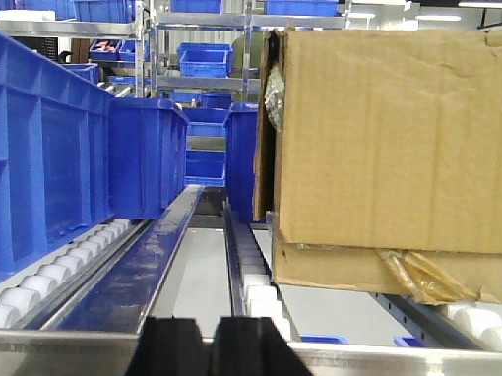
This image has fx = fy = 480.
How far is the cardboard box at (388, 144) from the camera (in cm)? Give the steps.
True span ≈ 18.5 cm
Edges: (388, 31), (388, 292)
Span in the image = 292 − 31 = 261 px
Depth = focal length × true span / span in the image = 480 × 18.5 / 261 = 34.0 cm
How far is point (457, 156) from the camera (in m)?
0.336
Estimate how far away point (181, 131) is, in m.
0.901
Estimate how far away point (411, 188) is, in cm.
34.2
